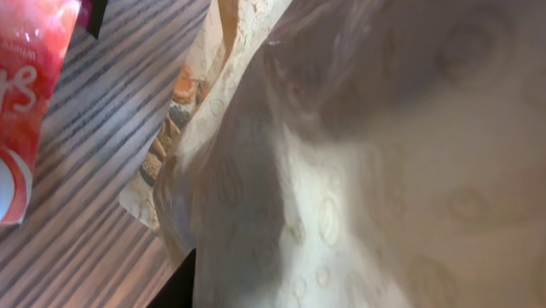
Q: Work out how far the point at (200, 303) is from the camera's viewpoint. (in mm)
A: 66 mm, roughly.
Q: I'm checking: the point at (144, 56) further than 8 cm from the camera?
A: yes
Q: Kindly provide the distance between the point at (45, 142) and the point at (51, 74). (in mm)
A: Looks like 43 mm.
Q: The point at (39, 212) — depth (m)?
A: The point at (39, 212) sits about 0.133 m away.
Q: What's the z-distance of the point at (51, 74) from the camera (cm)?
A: About 9.9 cm from the camera.
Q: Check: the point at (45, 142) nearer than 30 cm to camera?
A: yes
